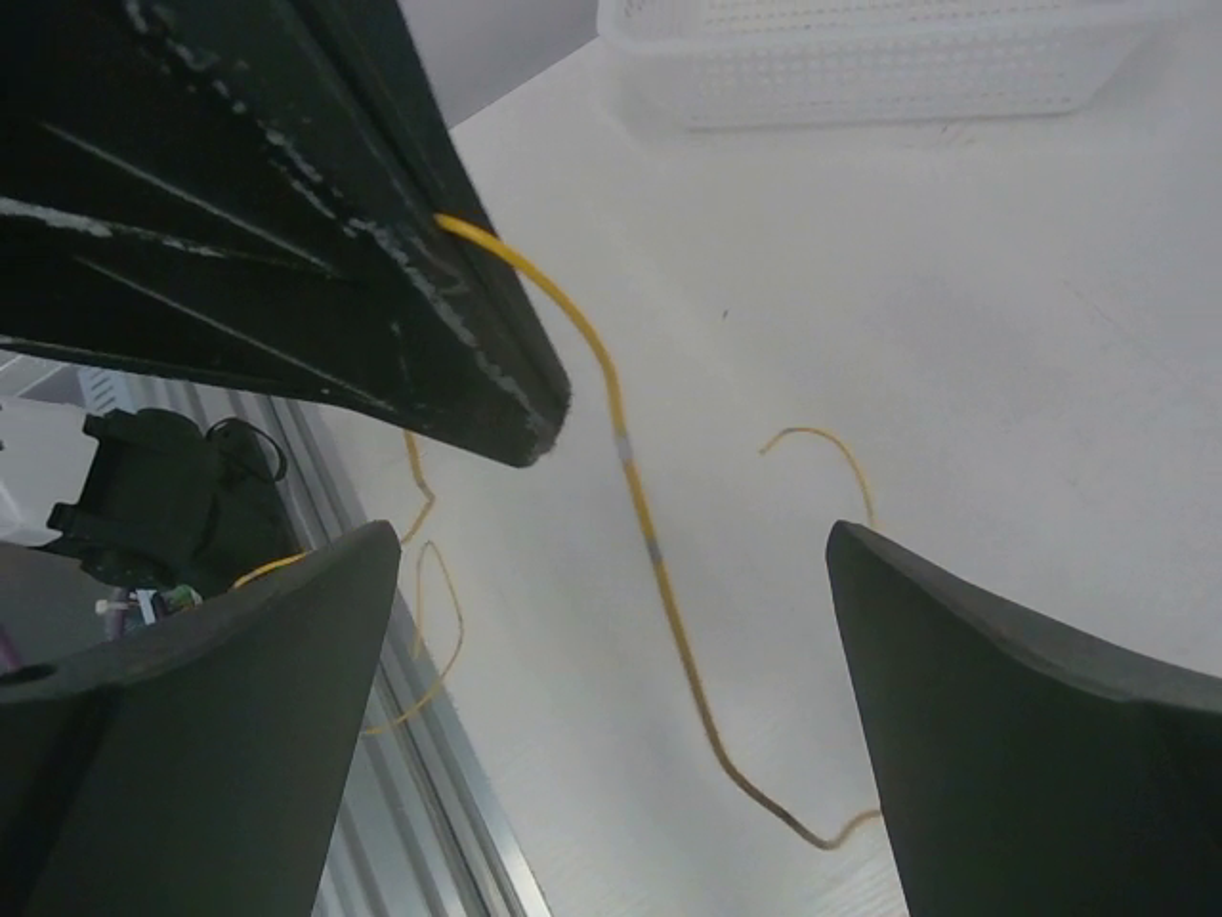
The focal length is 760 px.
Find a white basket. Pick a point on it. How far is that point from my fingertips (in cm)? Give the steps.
Where the fingertips would meet: pixel (616, 545), depth ≈ 14.9 cm
White basket: pixel (718, 62), depth ≈ 47.9 cm
Ahead = object depth - fingertip depth = 47.9 - 14.9 = 33.0 cm
Right of the fingertips ≈ 6.1 cm
Down from the fingertips ≈ -26.6 cm
Distance = sqrt(ahead^2 + right^2 + down^2) = sqrt(33.0^2 + 6.1^2 + (-26.6)^2) = 42.8 cm
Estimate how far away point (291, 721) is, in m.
0.10
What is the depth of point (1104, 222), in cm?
47.8
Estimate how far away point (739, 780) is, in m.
0.39
